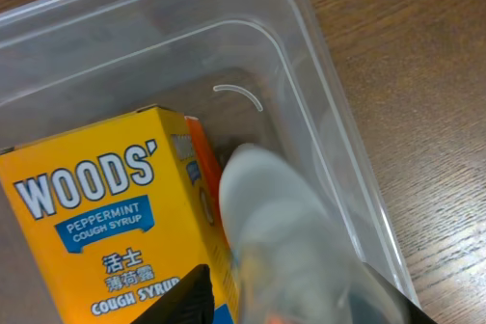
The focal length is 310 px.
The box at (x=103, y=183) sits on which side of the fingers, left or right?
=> left
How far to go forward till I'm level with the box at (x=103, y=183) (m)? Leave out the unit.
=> 0.020
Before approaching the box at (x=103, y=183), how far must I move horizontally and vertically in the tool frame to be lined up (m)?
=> left 0.060; up 0.022
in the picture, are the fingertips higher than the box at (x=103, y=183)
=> no
